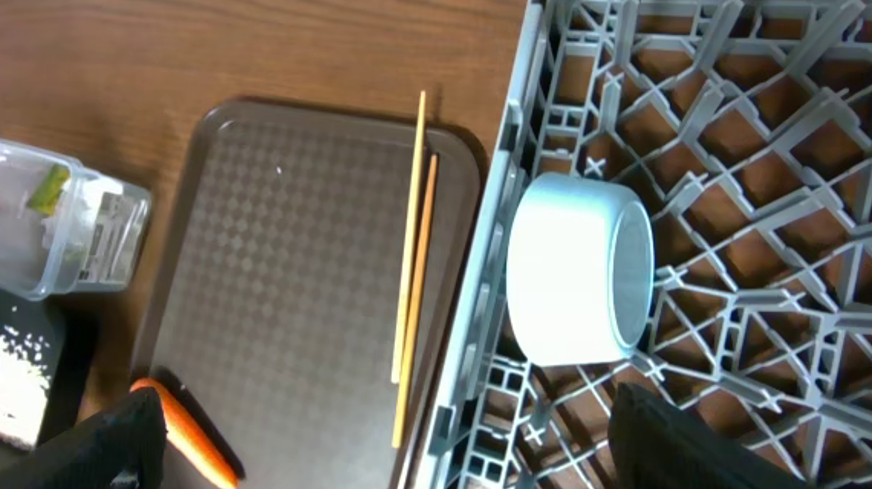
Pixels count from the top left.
Sweeping your eyes across from the right edge, would the carrot near (210, 469) be seen after or before the midpoint?
after
If the carrot near (210, 469) and the chopstick near (432, 174) exchange spots in this image, where does the carrot near (210, 469) sit relative to the chopstick near (432, 174), left or right?
right
